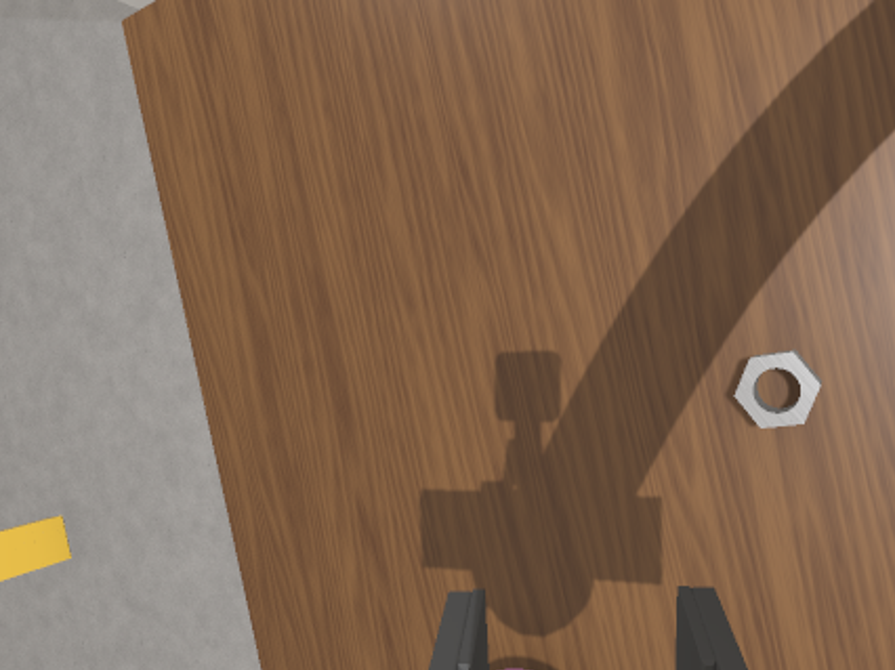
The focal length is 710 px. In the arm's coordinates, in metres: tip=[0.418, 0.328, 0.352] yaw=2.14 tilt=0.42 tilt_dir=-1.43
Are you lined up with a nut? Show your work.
Nut: at (765, 410)
Where the gripper would land: (777, 397)
Gap right in the picture ~ -0.004 m
Gap up in the picture ~ -0.005 m
Picture right, in the arm's axes = (cos(yaw), sin(yaw)) = (cos(2.14), sin(2.14)) = (-0.539, 0.842)
Picture up, in the arm's axes = (-sin(yaw), cos(yaw)) = (-0.842, -0.539)
Move = gap right * picture right + gap up * picture up = -0.004 * (-0.539, 0.842) + (-0.005) * (-0.842, -0.539) = (0.006, -0.001) m
Goal = tip + move = (0.418, 0.328) + (0.006, -0.001) = (0.424, 0.327) m
Distance to move = sqrt(0.006**2 + (-0.001)**2) = 0.006 m
Lined up (within 0.02 m)? 0.006 < 0.02, so yes
